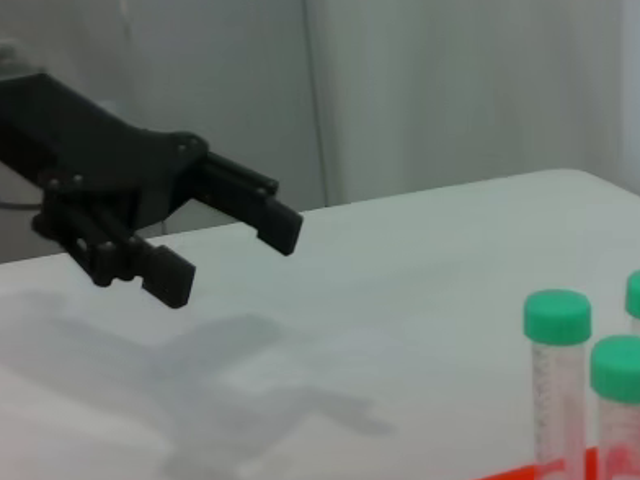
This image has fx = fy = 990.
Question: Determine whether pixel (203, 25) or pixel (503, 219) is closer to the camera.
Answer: Pixel (503, 219)

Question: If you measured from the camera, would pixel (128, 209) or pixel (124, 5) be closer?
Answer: Pixel (128, 209)

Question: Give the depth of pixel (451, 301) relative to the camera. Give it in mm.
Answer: Approx. 617 millimeters

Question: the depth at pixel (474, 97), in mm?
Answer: Approx. 1081 millimeters

